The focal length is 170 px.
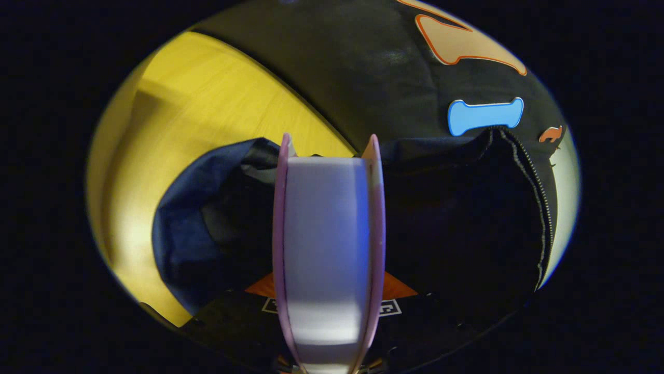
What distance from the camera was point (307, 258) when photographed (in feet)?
0.211

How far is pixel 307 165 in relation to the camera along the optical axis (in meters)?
0.073

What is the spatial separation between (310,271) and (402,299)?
5.2 cm

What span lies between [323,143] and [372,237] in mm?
405

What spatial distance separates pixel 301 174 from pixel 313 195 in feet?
0.038

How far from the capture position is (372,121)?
1.266ft

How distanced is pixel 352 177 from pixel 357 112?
14.37 inches

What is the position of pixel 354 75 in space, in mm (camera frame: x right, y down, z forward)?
(43, -257, 248)

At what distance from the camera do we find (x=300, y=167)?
2.86 inches

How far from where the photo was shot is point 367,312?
6.1 centimetres

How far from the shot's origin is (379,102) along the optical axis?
0.313 m

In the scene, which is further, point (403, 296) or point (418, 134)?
point (418, 134)

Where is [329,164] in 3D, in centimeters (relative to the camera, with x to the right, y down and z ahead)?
(-0.1, -1.3, 7.4)

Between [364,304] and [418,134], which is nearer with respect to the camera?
[364,304]

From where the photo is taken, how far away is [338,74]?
253mm

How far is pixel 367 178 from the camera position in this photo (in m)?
0.074

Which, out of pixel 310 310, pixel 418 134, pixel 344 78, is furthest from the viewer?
pixel 418 134

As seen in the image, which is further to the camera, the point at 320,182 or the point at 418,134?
the point at 418,134

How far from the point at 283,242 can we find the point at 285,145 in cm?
4.9

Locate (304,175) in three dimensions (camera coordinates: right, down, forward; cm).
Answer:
(-1.2, -0.8, 7.2)

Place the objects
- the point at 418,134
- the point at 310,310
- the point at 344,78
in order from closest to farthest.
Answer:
the point at 310,310 → the point at 344,78 → the point at 418,134

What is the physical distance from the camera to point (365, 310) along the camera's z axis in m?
0.061

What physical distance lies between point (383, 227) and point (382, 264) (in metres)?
0.019
